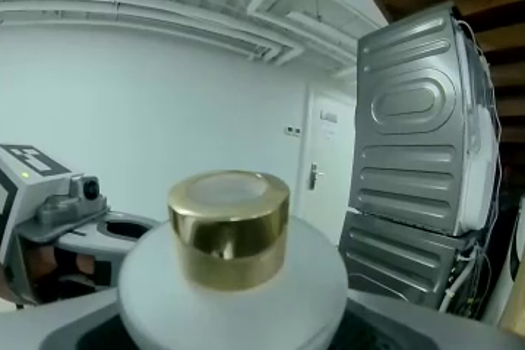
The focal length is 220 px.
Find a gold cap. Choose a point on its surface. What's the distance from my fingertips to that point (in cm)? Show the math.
Where the fingertips would meet: at (224, 285), depth ≈ 10.7 cm
Gold cap: at (228, 218), depth ≈ 4.7 cm
Ahead = object depth − fingertip depth = 4.7 − 10.7 = -6.0 cm
Right of the fingertips ≈ 0.5 cm
Down from the fingertips ≈ -4.5 cm
Distance = √(ahead² + right² + down²) = √((-6.0)² + 0.5² + (-4.5)²) = 7.5 cm
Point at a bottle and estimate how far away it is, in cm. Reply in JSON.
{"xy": [234, 292], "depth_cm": 5.5}
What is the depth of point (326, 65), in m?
2.540
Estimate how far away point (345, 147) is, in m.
2.852
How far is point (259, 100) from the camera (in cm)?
231.2
